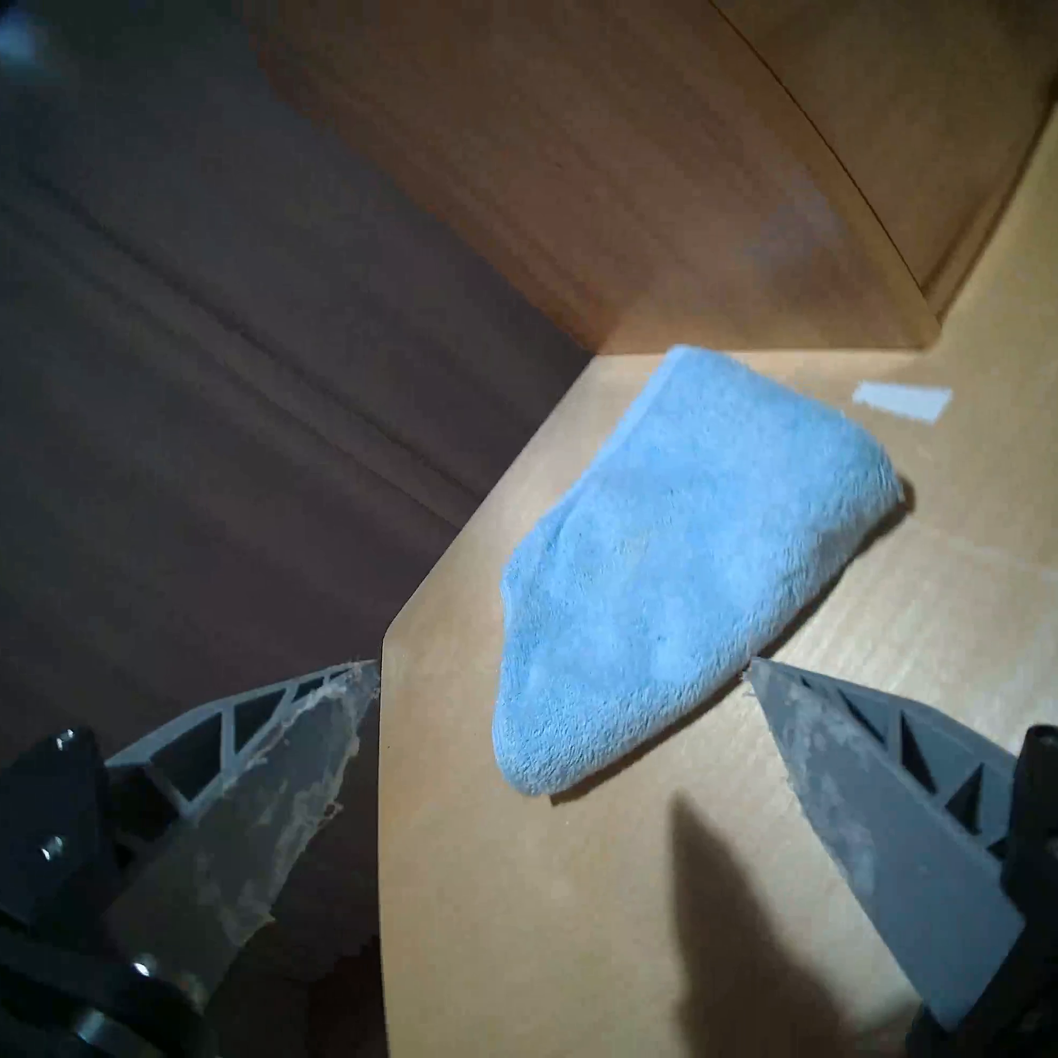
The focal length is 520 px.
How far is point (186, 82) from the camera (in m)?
0.720
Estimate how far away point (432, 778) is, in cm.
30.1
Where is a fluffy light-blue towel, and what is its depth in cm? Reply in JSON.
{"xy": [730, 494], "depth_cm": 22.0}
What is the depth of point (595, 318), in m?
0.420
